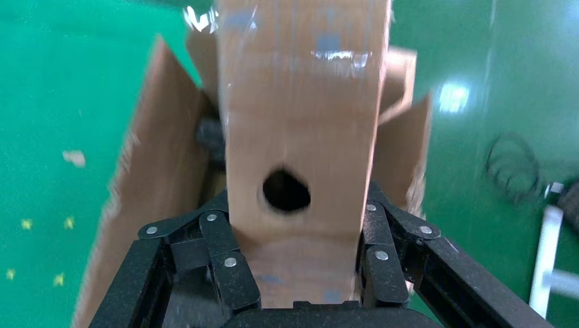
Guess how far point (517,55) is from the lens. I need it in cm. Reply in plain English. I'd say 55.1cm.
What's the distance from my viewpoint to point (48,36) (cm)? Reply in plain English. Roughly 48.6cm.
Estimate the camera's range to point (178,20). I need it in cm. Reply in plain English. 50.3cm from the camera.
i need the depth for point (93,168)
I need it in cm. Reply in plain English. 49.5cm or so.
